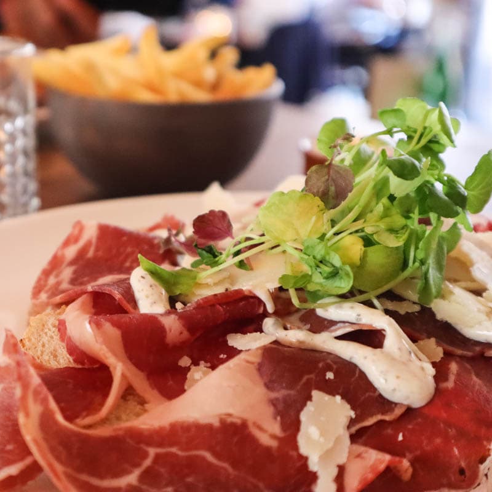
How far does the metal bowl at (160,139) lie from the point of view of this shot? -> 19.9 inches
Width of the bowl of french fries at (157,111) please. -> 4.4 inches
Along the viewing direction, how far away is the bowl of french fries at (157,111)? -> 19.6 inches
